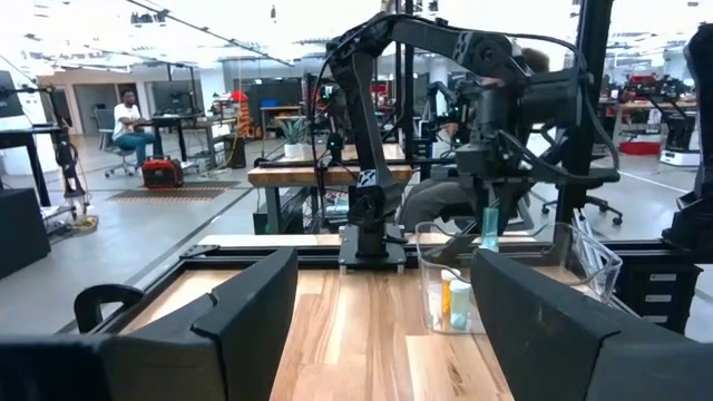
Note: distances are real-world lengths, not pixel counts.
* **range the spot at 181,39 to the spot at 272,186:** 4.02 m
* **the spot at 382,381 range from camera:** 0.41 m
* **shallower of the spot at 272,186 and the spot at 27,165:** The spot at 272,186
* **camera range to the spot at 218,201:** 4.20 m
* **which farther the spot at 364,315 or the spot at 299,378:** The spot at 364,315
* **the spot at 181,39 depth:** 4.64 m
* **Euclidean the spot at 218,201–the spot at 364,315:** 4.02 m
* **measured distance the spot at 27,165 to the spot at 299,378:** 4.37 m
